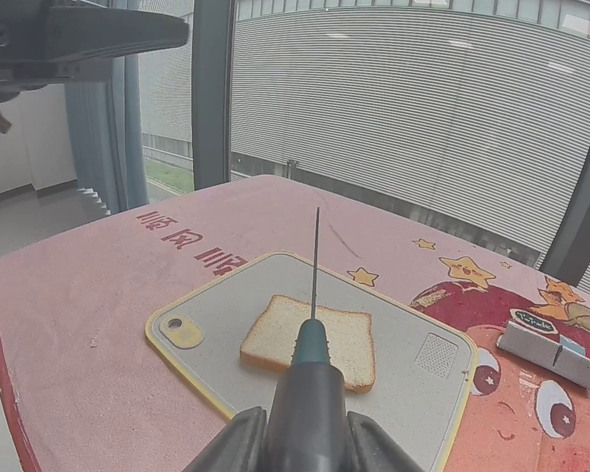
1. depth from camera for the surface at (41, 199)
Measure in centimetres.
252.6 centimeters.
2. How far back from the lens is the surface at (512, 394) in centimetres?
19.6 centimeters.
3. Give me the depth of the surface at (105, 49). Measure in centimetres.
11.7 centimeters.
4. The surface at (270, 333) or the surface at (484, 312): which one is farther away from the camera?
The surface at (484, 312).
5. The surface at (495, 317) is how far from the camera in centimetres?
29.0 centimeters.
6. Report the depth value at the surface at (78, 198). Measure in centimetres.
254.0 centimeters.
7. How far from the surface at (512, 394) is the surface at (270, 333) in centimetres?
22.3 centimeters.
